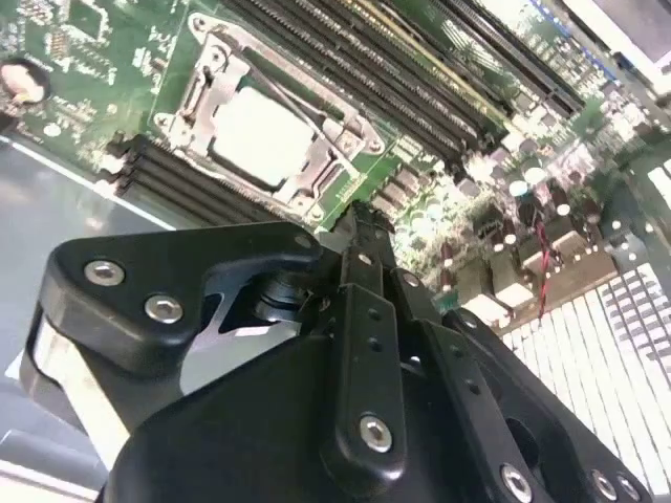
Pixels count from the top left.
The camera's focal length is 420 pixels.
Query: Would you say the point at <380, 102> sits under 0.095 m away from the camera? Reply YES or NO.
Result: NO
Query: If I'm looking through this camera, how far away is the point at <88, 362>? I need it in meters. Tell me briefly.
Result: The point at <88, 362> has a depth from the camera of 0.066 m.
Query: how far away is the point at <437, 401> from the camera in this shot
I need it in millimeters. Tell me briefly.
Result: The point at <437, 401> is at a depth of 80 mm.
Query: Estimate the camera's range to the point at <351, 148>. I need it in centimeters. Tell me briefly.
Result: From where the picture was taken, the point at <351, 148> is about 20.2 cm away.
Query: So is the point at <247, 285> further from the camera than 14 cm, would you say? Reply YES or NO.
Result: NO
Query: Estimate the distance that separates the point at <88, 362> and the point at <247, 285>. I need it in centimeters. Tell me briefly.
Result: The point at <88, 362> and the point at <247, 285> sit about 4.3 cm from each other.
